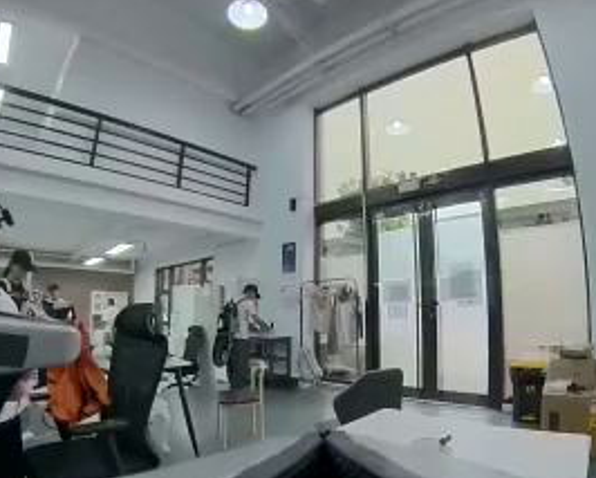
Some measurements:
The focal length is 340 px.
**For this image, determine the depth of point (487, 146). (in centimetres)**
About 341.1 cm.

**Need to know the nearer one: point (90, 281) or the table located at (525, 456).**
The closer one is the table located at (525, 456).

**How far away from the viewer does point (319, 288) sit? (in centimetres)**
The camera is 431.1 cm from point (319, 288).

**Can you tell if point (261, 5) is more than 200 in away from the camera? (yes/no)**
no

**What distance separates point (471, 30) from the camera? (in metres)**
It's roughly 3.513 m from the lens.

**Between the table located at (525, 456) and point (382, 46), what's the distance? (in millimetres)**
I get 4755 mm.

